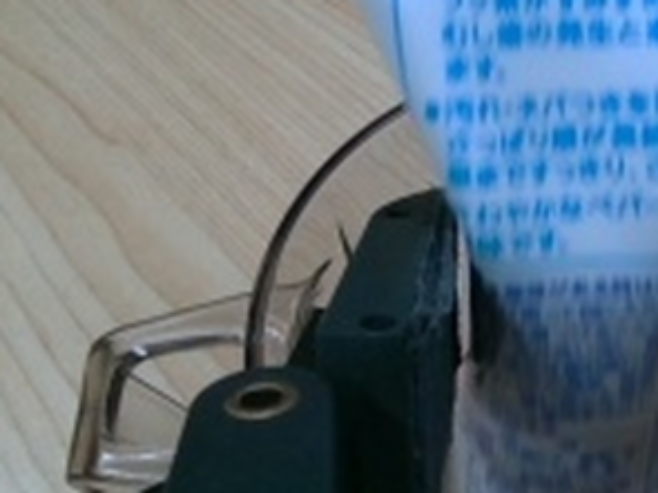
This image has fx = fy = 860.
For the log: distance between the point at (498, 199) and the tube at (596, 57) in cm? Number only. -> 1.5
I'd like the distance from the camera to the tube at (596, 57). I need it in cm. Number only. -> 6.8
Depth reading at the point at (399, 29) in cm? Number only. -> 7.1
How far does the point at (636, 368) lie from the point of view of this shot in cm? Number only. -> 8.2
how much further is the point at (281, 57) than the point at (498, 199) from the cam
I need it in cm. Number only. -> 19.5
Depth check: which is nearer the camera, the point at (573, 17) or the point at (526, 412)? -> point at (573, 17)
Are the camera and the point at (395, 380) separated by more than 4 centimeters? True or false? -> true
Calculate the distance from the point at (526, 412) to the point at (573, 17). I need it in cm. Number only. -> 4.1
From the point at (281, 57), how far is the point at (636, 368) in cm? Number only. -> 20.6
